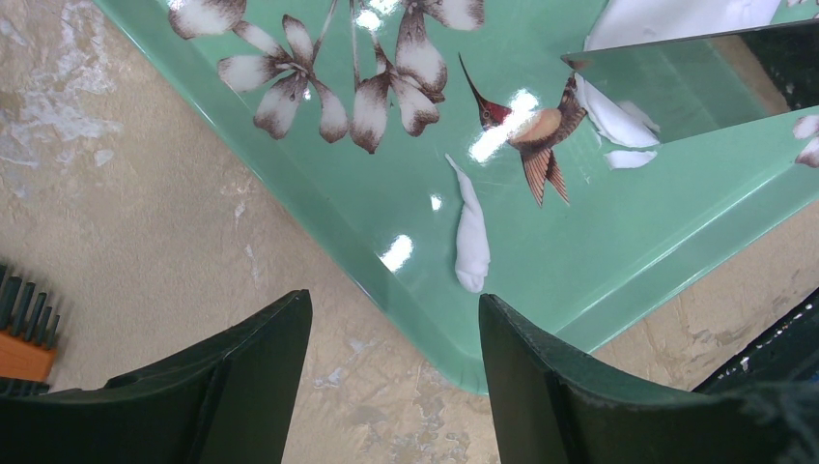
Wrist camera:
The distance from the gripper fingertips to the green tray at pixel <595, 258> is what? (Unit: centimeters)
12.2
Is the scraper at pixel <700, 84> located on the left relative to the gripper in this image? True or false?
False
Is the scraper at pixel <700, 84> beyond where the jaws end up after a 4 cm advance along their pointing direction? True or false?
True
